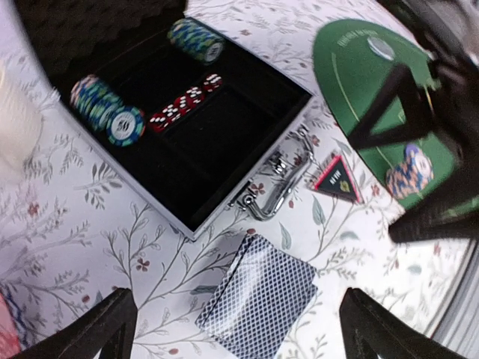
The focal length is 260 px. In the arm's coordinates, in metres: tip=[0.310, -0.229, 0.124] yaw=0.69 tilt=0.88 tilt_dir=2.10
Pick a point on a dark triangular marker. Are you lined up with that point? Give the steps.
Dark triangular marker: pixel (334, 181)
Where the gripper would land if it went straight down: (215, 294)
Offset right in the image ≈ 0.127 m
Offset up in the image ≈ 0.110 m
Image right, in the arm's axes = (cos(yaw), sin(yaw)) = (cos(0.69), sin(0.69)) = (0.771, 0.637)
Image up, in the arm's axes = (-sin(yaw), cos(yaw)) = (-0.637, 0.771)
Move = offset right × image right + offset up × image up = 0.127 × (0.771, 0.637) + 0.110 × (-0.637, 0.771) = (0.028, 0.166) m
New position = tip + move = (0.310, -0.229) + (0.028, 0.166) = (0.338, -0.063) m
Length of the move = √(0.028² + 0.166²) = 0.168 m
Lined up (within 0.02 m)? 0.168 ≥ 0.02, so no
